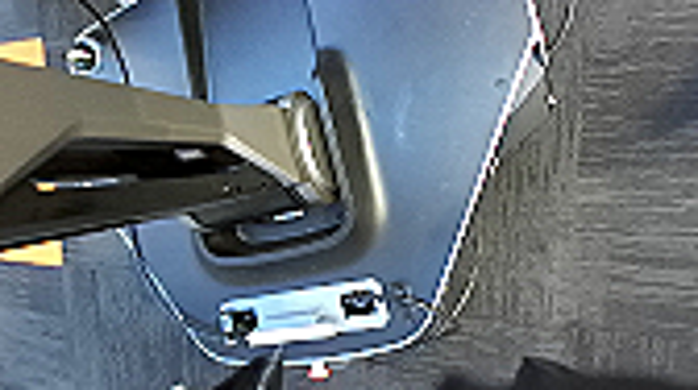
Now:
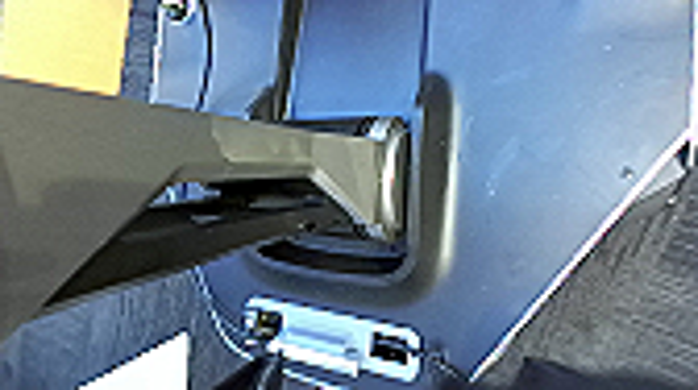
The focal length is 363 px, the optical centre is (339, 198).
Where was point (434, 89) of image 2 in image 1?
[328, 62]
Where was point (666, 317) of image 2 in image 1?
[600, 216]
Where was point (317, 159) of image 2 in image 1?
[226, 126]
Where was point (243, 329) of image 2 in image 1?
[219, 334]
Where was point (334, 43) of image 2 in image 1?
[238, 53]
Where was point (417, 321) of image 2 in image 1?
[374, 268]
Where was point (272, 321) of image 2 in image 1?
[248, 319]
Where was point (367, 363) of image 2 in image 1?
[343, 325]
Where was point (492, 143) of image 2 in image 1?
[389, 93]
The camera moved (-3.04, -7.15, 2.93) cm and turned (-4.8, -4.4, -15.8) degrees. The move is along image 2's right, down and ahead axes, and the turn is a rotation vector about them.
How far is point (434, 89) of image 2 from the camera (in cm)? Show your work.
Match in image 1: (328, 62)
Lens distortion: small
Without the rotation = (328, 62) rotated by (4.8, 4.4, 15.8) degrees = (399, 32)
Parallax in y = 32 - 89 = -57 px
Pixels from centre = 32 - 198 = -166 px
Depth = (focal length * move down - pixels from centre * move ahead) / parallax = (363 * (-7.15) - (-166) * 2.93) / (-57) = (-2595.45 - (-486.38)) / (-57) = -2109.07 / (-57) = 37.0 cm
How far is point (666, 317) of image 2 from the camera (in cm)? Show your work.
Match in image 1: (600, 216)
Lens distortion: small
Without the rotation = (600, 216) rotated by (4.8, 4.4, 15.8) degrees = (630, 264)
Parallax in y = 264 - 317 = -53 px
Pixels from centre = 264 - 198 = 66 px
Depth = (focal length * move down - pixels from centre * move ahead) / parallax = (363 * (-7.15) - 66 * 2.93) / (-53) = (-2595.45 - 193.38) / (-53) = -2788.83 / (-53) = 52.6 cm
